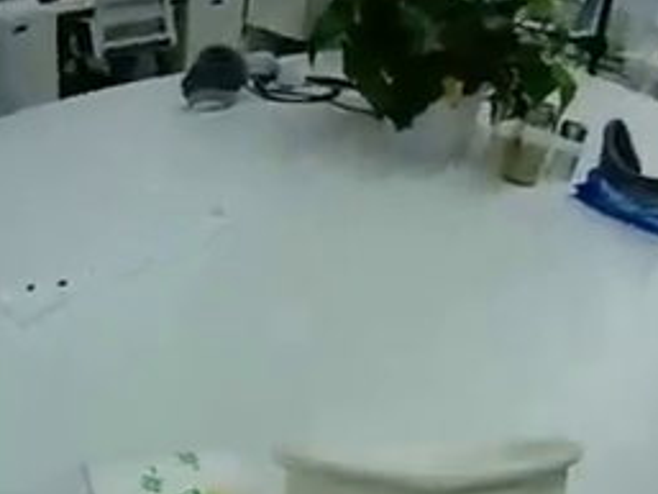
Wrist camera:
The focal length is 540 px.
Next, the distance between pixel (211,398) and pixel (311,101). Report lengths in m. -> Around 0.73m, point to point.
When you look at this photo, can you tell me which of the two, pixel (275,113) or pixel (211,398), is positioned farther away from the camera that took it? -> Pixel (275,113) is the farther one.
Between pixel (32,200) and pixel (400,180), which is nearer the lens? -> Pixel (32,200) sits closer.
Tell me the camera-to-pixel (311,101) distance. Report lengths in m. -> Looks like 1.00m.
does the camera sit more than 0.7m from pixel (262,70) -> yes
